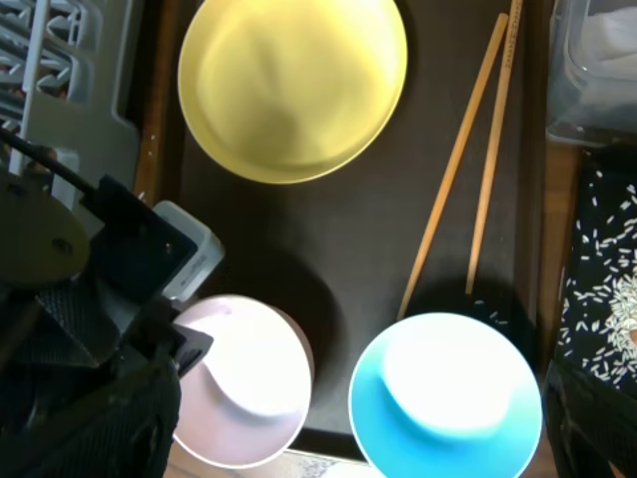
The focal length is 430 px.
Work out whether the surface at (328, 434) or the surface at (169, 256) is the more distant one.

surface at (328, 434)

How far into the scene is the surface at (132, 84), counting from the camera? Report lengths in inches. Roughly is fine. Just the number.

15

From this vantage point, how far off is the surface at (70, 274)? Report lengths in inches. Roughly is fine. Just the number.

6

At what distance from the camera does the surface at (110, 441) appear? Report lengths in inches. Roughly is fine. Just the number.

3

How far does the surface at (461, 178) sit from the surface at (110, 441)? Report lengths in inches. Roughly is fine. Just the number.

11

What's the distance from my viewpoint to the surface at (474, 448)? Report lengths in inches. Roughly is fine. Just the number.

11

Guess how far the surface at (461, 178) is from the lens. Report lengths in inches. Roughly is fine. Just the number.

12

